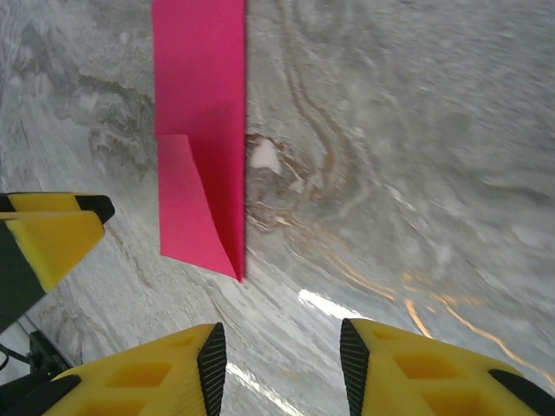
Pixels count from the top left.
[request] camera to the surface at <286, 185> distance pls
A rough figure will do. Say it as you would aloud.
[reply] Nineteen centimetres
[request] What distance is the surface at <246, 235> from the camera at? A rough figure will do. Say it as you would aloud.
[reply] Twenty-one centimetres
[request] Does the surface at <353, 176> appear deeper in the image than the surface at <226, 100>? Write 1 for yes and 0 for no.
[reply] 0
